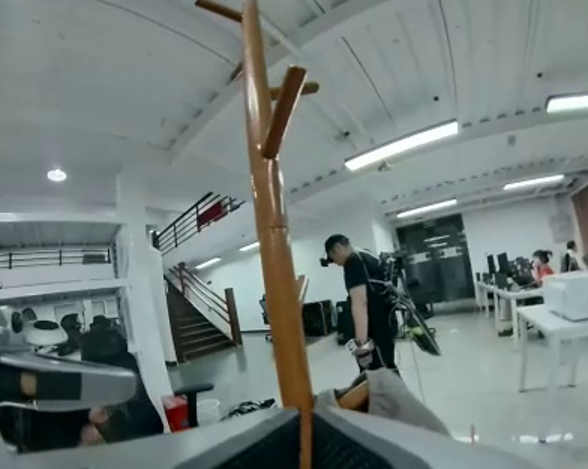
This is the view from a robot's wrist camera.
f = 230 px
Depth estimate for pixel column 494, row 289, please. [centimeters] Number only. 265.9
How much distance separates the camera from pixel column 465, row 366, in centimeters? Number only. 182.5
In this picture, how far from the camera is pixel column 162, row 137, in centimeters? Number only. 203.4
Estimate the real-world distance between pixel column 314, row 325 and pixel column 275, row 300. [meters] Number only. 4.078
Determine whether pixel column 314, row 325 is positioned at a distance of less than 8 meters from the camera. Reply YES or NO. YES.
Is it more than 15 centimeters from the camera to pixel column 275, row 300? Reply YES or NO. YES.
